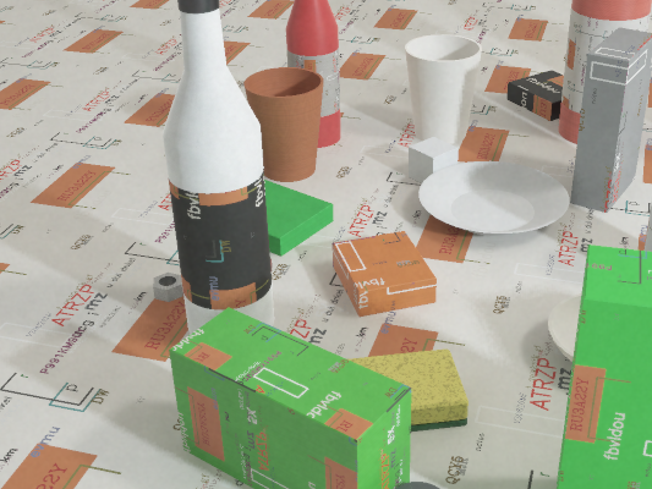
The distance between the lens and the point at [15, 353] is 82.2 centimeters.
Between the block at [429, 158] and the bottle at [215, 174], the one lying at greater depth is the block.
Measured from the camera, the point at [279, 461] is 64.3 centimeters away.
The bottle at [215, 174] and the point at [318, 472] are 24.2 centimeters apart.
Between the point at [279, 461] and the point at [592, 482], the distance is 20.4 centimeters.
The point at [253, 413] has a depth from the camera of 63.7 centimeters.
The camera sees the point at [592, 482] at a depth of 59.3 centimeters.
